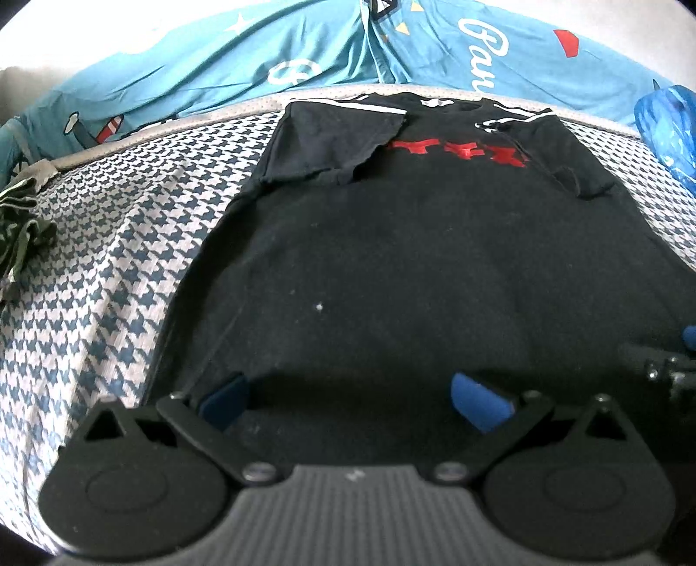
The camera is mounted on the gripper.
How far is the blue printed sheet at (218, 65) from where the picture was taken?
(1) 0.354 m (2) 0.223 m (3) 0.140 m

1

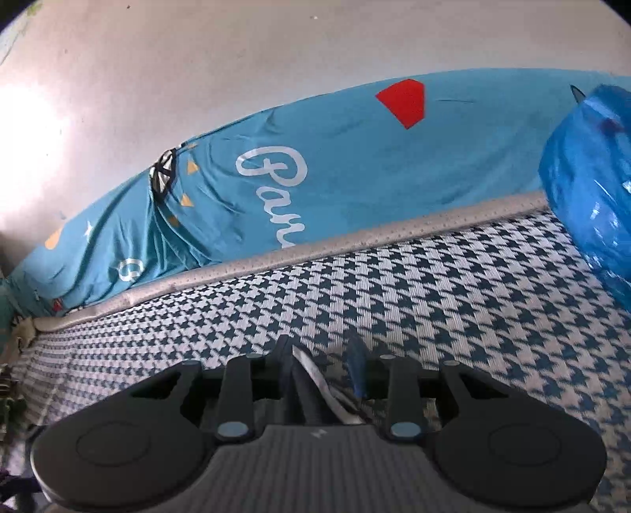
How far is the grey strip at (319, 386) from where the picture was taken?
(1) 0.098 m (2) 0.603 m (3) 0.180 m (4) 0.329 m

3

